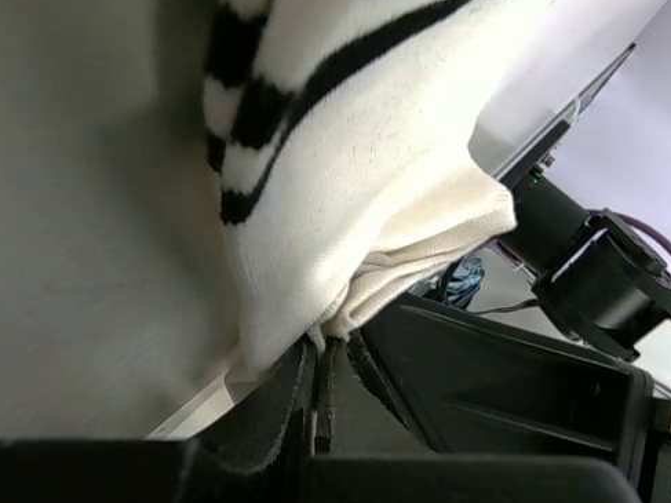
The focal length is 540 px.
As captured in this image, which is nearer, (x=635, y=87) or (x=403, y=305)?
(x=403, y=305)

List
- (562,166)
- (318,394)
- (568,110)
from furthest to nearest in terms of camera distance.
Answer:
(562,166) > (568,110) > (318,394)

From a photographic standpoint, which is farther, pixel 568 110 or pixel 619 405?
pixel 568 110

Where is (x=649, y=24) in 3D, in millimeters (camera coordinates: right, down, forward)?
(329, -238, 567)

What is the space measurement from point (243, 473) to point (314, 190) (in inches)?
2.66

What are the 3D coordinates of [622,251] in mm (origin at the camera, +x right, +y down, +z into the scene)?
(207, 0, 384)

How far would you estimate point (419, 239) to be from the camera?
140mm

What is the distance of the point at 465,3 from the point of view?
0.290 ft

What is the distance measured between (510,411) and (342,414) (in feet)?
0.24

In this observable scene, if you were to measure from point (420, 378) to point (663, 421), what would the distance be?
0.07 metres

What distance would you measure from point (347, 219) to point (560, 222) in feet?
1.12

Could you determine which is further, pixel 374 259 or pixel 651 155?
pixel 651 155

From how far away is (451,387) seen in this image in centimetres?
13.9

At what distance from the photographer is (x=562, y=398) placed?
0.495 feet

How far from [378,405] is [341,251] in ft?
0.13

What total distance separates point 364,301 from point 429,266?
2.2 cm

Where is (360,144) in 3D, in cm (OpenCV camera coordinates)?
(0.5, -2.0, 10.1)

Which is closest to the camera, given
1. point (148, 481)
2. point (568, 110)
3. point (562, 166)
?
point (148, 481)

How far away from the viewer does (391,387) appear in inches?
5.25

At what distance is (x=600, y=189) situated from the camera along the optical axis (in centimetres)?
68.9

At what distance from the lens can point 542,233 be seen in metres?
0.42

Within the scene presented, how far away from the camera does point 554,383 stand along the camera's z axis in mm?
151

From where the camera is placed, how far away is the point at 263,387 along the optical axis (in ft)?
0.33
